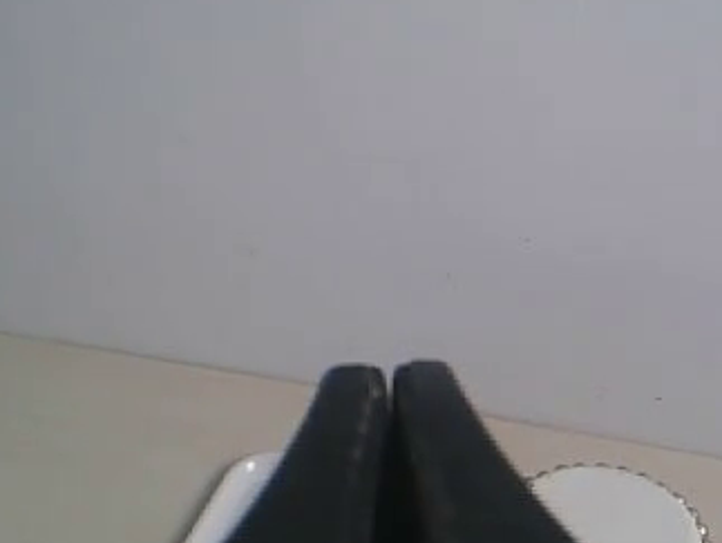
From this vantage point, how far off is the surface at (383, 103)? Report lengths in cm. Maybe 76.0 cm.
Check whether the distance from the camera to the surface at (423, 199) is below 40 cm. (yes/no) no
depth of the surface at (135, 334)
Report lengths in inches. 38.1 in, roughly.
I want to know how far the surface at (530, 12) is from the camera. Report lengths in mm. Looks like 685 mm.
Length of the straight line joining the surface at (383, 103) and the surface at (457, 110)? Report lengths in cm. approx 5.3 cm
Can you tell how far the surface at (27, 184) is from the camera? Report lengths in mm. The depth is 920 mm.
